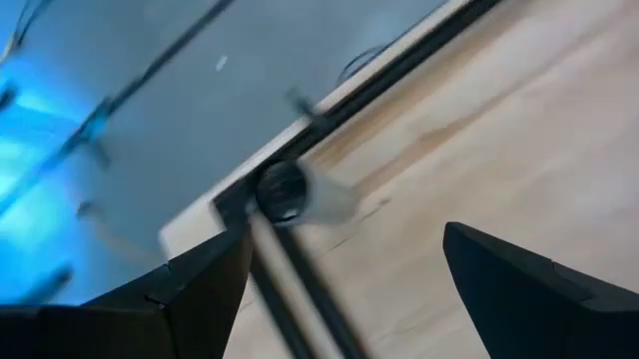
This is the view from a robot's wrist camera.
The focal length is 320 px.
The distance between the lens and point (75, 125) is 195.5 cm.
The direct distance between point (259, 101) and point (283, 184) works out to 132.7 cm.
The z-distance from the camera to point (259, 101) is 150.5 cm.
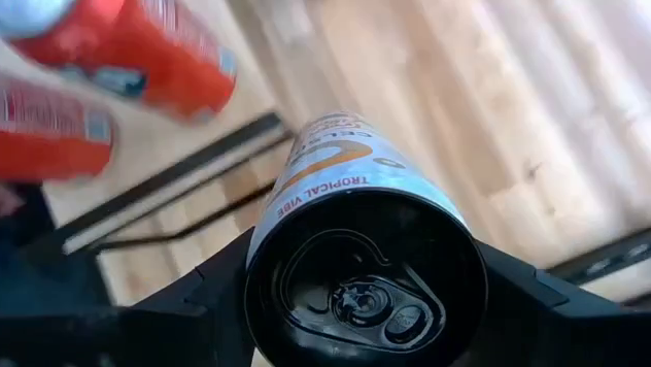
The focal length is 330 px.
The distance between the lens and point (346, 76) is 37.9 cm.
The direct distance between point (420, 329) and point (515, 124) works out to 33.7 cm.
The z-distance from the camera to point (346, 354) is 7.6 cm.
